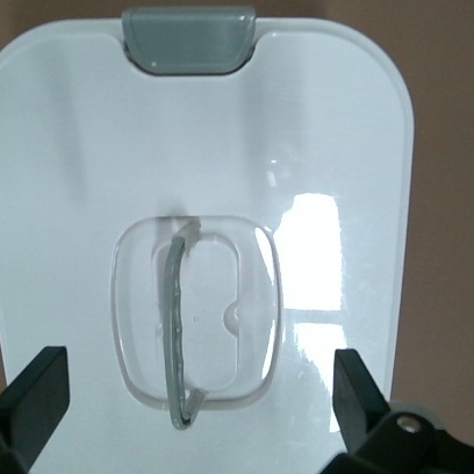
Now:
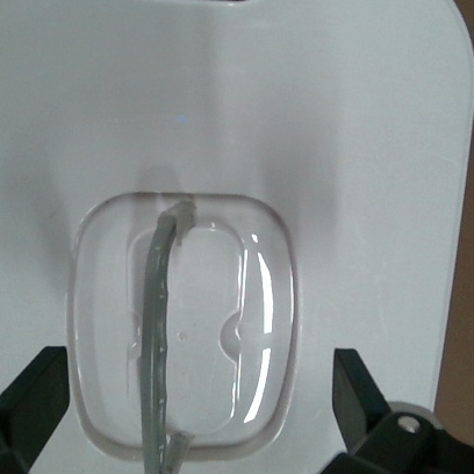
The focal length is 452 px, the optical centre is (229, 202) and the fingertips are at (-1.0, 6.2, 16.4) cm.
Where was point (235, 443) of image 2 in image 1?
[239, 397]
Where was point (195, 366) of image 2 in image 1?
[206, 340]
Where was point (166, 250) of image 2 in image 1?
[178, 260]
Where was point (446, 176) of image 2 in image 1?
[390, 195]
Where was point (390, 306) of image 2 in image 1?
[352, 294]
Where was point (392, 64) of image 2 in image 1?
[342, 113]
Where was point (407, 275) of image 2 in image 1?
[363, 271]
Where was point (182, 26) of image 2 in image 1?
[185, 96]
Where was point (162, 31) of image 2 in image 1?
[169, 101]
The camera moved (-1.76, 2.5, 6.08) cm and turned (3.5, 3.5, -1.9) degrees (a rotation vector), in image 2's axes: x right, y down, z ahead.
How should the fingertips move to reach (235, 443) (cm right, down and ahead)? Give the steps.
Same point in image 1: (239, 397)
Lens distortion: small
With the camera's turn undone = (239, 397) rotated by (-3.5, -3.5, 1.9) degrees = (204, 431)
Disparity in x = 204 - 235 = -31 px
Pixels from centre = 204 - 229 = -25 px
Depth = (focal length * move right - pixels from centre * move ahead) / disparity = (452 * (-1.76) - (-25) * 6.08) / (-31) = (-795.52 - (-152)) / (-31) = -643.52 / (-31) = 20.8 cm
Right of the camera = (x - centre x) * depth / focal length = (235 - 229) * 20.8 / 452 = 0.3 cm
Down from the camera = (y - centre y) * depth / focal length = (443 - 202) * 20.8 / 452 = 11.1 cm
From the fingertips = (right, down, depth) - fingertips = (0.3, 11.1, 20.8) - (-1.0, 6.2, 16.4) = (1.3, 4.9, 4.4) cm
Would the fingertips close on that exact spot? no
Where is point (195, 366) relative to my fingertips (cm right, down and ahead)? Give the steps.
Same point in image 1: (206, 340)
Lens distortion: small
With the camera's turn undone = (206, 340) rotated by (-3.5, -3.5, 1.9) degrees = (172, 370)
Disparity in x = 172 - 195 = -23 px
Pixels from centre = 172 - 229 = -57 px
Depth = (focal length * move right - pixels from centre * move ahead) / disparity = (452 * (-1.76) - (-57) * 6.08) / (-23) = (-795.52 - (-346.56)) / (-23) = -448.96 / (-23) = 19.5 cm
Right of the camera = (x - centre x) * depth / focal length = (195 - 229) * 19.5 / 452 = -1.5 cm
Down from the camera = (y - centre y) * depth / focal length = (366 - 202) * 19.5 / 452 = 7.1 cm
From the fingertips = (right, down, depth) - fingertips = (-1.5, 7.1, 19.5) - (-1.0, 6.2, 16.4) = (-0.5, 0.9, 3.1) cm
Would the fingertips close on that exact spot? no
